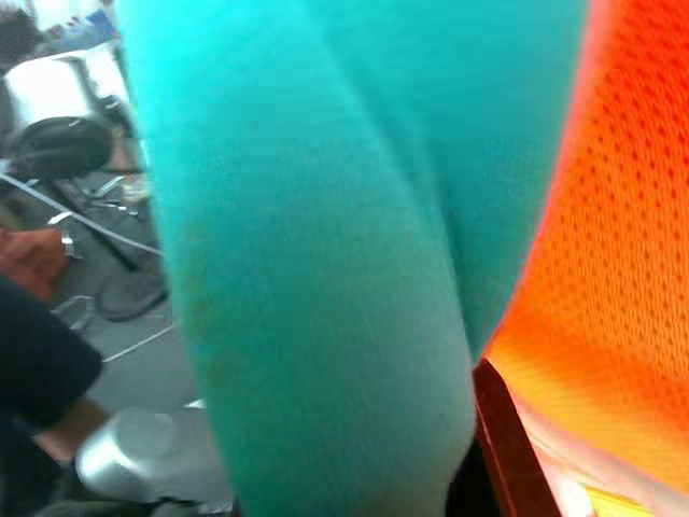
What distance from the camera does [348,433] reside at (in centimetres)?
5.5

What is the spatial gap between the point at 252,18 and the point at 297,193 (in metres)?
0.024

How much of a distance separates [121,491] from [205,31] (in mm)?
417

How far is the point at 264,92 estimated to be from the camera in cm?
5.7

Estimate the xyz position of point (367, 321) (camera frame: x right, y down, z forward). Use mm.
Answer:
(4, 8, 54)

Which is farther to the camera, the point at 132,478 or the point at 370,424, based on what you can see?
the point at 132,478

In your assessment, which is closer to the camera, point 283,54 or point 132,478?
point 283,54

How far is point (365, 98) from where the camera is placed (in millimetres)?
59

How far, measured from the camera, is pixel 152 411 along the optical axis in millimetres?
411

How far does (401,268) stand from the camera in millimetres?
56

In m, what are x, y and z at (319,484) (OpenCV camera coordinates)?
(-0.003, 0.030, 0.056)

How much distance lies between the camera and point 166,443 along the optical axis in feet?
1.280

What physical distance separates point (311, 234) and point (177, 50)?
31mm

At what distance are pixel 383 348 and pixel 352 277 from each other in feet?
0.033

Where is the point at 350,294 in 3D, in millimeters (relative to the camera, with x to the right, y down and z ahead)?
(1, 5, 54)

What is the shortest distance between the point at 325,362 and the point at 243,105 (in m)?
0.036

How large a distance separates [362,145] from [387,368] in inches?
1.17

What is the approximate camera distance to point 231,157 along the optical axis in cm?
5.7

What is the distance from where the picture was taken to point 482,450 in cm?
6.3

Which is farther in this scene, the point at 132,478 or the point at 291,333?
the point at 132,478

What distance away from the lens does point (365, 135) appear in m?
0.058
